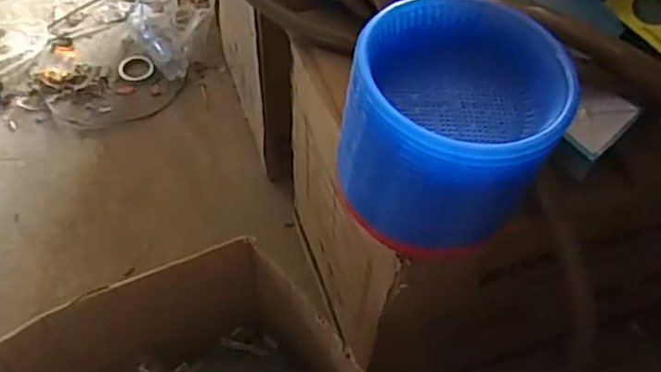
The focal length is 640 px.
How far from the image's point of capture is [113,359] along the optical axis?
855mm

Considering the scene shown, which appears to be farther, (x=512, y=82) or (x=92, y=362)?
(x=92, y=362)

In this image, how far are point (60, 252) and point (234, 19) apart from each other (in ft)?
1.970

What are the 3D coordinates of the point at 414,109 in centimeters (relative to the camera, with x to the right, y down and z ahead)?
(6.9, -6.3, 52.9)

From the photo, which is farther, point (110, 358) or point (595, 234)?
point (110, 358)

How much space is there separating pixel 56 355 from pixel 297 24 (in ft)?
1.659

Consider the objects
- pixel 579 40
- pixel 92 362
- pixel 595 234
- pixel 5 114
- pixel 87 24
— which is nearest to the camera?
pixel 579 40

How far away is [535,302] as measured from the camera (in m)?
0.963

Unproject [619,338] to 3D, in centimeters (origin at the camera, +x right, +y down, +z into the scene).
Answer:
(43.3, 22.8, 95.6)

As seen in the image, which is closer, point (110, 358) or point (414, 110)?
point (414, 110)

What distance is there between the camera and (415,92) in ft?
1.768

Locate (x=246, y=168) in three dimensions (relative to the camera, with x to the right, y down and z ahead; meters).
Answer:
(-0.166, -0.035, 1.270)

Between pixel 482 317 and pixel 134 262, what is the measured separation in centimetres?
61.2

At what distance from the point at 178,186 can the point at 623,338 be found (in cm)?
82.4

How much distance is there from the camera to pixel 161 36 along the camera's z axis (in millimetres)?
1420

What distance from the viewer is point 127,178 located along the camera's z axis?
1.260 meters

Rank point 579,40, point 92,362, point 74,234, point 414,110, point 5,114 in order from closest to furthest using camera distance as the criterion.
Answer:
point 414,110, point 579,40, point 92,362, point 74,234, point 5,114

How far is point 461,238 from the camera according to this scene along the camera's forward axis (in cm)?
58.7

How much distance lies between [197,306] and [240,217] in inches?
12.38

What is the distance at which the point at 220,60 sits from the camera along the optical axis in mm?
1449

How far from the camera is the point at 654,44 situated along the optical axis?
0.642 m

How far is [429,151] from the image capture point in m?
0.508

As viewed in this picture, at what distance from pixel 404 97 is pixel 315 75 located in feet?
0.857
